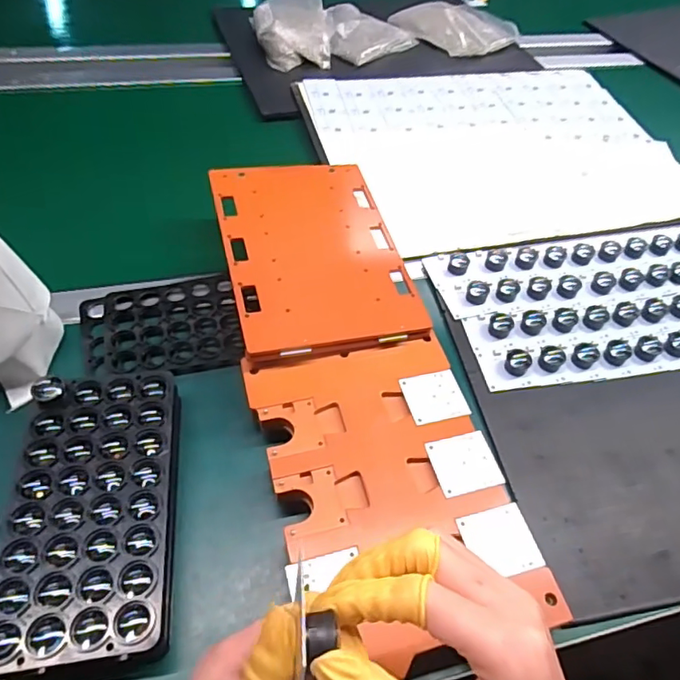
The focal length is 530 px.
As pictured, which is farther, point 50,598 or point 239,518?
point 239,518

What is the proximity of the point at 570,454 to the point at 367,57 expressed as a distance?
2.232 ft

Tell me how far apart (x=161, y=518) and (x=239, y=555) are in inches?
2.45

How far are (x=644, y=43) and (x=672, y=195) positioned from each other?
0.580 meters

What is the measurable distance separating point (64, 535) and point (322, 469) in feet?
0.561

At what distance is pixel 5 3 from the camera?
3.863 ft

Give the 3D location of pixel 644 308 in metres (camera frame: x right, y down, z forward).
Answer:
(0.304, -0.031, 0.524)

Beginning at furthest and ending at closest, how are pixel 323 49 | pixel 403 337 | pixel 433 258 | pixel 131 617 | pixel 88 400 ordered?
pixel 323 49, pixel 433 258, pixel 403 337, pixel 88 400, pixel 131 617

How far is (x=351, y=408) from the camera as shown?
41.8 cm

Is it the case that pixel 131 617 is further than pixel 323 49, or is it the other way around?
pixel 323 49

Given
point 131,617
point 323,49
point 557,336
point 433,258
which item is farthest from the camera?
point 323,49

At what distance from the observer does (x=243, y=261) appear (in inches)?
18.73

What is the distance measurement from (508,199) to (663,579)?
1.427 feet

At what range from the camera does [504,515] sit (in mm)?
367

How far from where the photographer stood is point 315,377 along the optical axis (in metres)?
0.432

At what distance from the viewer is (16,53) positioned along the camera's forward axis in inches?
31.79

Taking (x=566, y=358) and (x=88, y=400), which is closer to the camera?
(x=88, y=400)

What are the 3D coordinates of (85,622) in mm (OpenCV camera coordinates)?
(-149, 165, 314)

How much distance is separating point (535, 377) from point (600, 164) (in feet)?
1.267

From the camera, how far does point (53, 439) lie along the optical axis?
1.257 ft

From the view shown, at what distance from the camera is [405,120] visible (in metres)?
0.728

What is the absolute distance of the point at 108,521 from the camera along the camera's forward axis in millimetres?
351

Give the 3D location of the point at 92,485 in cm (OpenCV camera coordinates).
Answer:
(-16.8, 9.9, 36.6)
